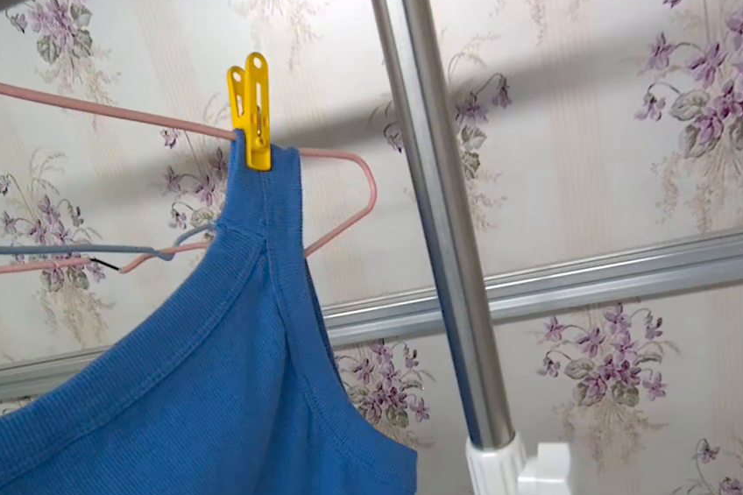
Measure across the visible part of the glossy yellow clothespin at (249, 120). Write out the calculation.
True size ≈ 5.2 cm
Edges: (247, 60), (251, 168)
Apparent size = √((251 − 247)² + (168 − 60)²) = 108 px
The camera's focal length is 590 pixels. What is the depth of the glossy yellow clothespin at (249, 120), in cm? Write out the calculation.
Depth = focal length × true size ÷ apparent size = 590 × 5.2 ÷ 108 = 28.4 cm
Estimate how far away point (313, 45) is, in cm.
51.4
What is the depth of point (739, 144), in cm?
45.9
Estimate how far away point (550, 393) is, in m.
0.58
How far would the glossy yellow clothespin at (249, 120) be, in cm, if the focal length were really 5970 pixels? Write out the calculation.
Depth = focal length × true size ÷ apparent size = 5970 × 5.2 ÷ 108 = 287.4 cm
